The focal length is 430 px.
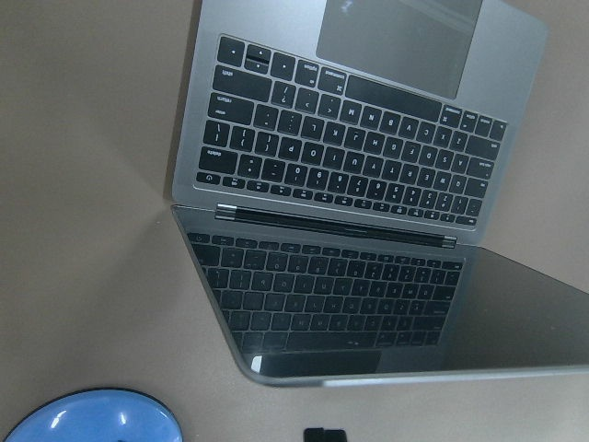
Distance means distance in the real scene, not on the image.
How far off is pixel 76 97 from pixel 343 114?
187mm

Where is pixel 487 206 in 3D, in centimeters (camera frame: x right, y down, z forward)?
(18.9, -1.6, 41.9)

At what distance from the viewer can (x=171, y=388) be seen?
0.357 meters

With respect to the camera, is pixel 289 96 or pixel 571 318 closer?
pixel 571 318

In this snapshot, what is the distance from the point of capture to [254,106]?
0.308 m

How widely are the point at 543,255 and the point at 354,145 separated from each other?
28.9 cm

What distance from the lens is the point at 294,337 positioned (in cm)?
16.0

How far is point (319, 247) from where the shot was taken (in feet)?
0.986

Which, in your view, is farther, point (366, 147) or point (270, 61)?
point (366, 147)

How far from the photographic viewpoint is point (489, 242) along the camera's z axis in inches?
17.53

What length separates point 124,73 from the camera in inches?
10.95

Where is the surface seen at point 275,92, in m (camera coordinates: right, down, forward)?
(-0.014, -0.094, 0.309)

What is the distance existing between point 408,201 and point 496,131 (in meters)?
0.110

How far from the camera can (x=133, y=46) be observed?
0.905 feet

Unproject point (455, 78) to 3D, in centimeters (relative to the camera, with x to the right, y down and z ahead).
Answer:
(13.7, -12.3, 36.3)

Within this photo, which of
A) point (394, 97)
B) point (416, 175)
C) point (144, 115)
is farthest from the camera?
point (416, 175)

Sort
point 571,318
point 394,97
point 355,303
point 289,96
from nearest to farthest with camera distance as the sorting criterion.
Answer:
point 355,303
point 571,318
point 289,96
point 394,97

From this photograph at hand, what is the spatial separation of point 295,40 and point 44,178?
19.5 centimetres

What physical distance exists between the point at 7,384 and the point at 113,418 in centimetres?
8.0

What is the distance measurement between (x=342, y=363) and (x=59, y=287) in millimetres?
239

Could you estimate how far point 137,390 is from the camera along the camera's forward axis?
346 millimetres

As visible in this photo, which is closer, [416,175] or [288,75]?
[288,75]

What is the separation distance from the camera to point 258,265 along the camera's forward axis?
0.771ft
